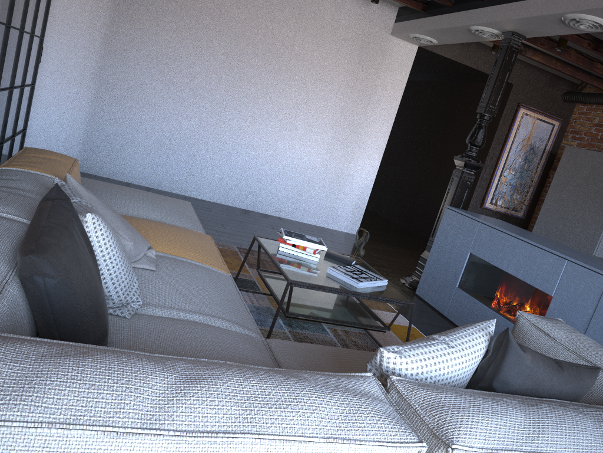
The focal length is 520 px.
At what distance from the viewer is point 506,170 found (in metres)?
7.11

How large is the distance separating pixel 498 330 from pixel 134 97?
417 cm

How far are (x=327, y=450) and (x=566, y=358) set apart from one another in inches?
57.0

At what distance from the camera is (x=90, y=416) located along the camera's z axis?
79cm

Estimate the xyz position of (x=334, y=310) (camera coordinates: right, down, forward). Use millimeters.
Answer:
(187, 460, 2982)

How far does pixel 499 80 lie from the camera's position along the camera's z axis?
454 centimetres

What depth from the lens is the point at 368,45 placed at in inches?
240

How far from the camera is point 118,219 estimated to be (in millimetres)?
2023

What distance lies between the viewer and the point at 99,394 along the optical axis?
83cm

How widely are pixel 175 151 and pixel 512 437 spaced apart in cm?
515

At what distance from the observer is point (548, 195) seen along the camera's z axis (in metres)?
6.44

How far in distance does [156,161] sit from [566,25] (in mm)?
4080

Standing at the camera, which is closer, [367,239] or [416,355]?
[416,355]

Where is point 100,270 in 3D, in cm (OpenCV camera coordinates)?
(-61, 12, 160)

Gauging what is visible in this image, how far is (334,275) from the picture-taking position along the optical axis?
2886mm

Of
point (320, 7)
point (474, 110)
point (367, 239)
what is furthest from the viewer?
point (474, 110)

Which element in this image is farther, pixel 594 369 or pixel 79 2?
pixel 79 2

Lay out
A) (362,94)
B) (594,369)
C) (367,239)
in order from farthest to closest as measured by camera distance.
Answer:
(362,94), (367,239), (594,369)

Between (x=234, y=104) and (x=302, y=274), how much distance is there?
140 inches

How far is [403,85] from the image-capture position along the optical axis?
6.35 meters

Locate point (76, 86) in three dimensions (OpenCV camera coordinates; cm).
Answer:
(-227, -145, 527)

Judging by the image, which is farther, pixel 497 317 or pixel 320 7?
pixel 320 7

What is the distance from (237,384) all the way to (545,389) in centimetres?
96
